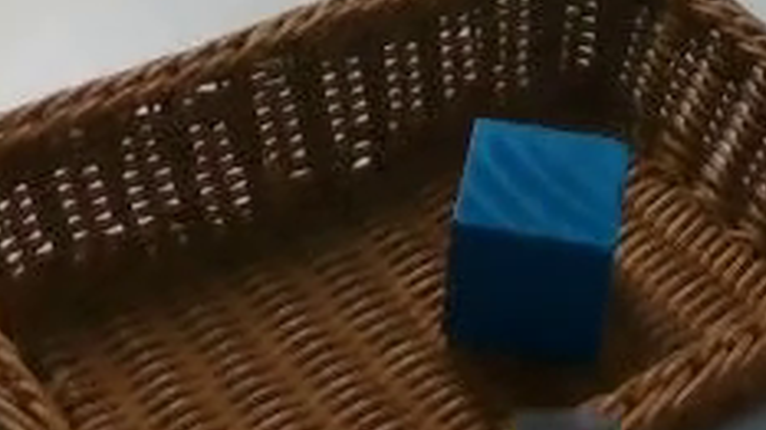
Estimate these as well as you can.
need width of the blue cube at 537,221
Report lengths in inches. About 1.9 inches
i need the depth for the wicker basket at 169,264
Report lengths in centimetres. About 63.9 centimetres
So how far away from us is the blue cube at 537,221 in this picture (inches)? About 23.3 inches
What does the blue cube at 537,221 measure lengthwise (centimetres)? About 7.0 centimetres
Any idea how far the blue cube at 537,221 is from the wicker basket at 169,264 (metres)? About 0.126 metres
